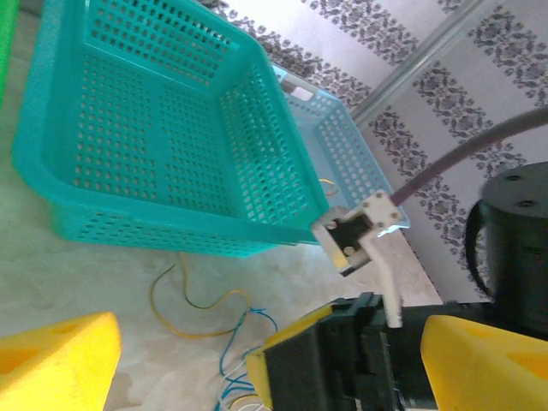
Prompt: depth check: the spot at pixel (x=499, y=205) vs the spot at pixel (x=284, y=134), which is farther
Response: The spot at pixel (x=284, y=134).

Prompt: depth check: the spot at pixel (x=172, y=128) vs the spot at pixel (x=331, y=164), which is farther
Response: The spot at pixel (x=331, y=164).

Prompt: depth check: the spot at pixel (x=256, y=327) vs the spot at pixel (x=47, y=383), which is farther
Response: The spot at pixel (x=256, y=327).

